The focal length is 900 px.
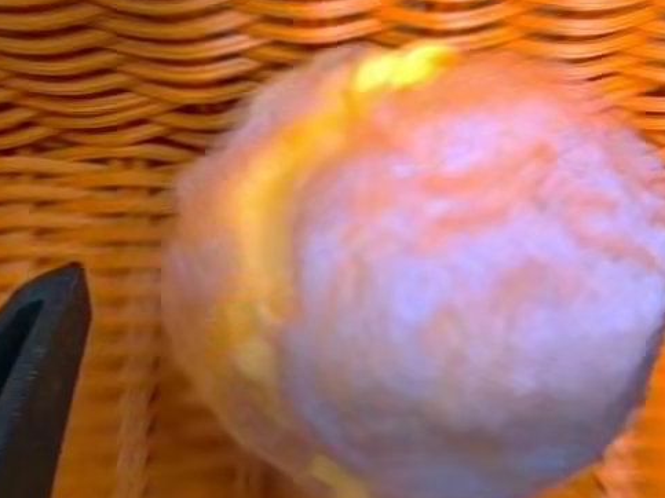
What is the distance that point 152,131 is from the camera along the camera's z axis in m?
0.189

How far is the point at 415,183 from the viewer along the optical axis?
0.401 feet

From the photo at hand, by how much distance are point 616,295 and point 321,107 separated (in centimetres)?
5.0

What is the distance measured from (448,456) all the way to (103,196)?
102 mm

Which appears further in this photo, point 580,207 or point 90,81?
point 90,81

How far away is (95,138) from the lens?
7.50 inches

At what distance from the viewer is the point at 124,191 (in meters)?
0.191

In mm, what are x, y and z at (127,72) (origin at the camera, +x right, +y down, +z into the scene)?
(-39, -34, 173)

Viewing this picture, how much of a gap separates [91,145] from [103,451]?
0.214ft

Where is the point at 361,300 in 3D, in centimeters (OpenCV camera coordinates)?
(0.4, 0.7, 11.9)

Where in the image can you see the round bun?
(431,281)

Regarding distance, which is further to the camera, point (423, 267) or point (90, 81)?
point (90, 81)

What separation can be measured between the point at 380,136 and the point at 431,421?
0.131ft

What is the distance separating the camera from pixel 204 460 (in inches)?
7.03

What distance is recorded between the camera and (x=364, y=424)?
12.2cm

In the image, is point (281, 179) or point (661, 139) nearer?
point (281, 179)

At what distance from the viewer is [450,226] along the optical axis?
0.395ft

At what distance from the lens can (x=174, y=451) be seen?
179mm
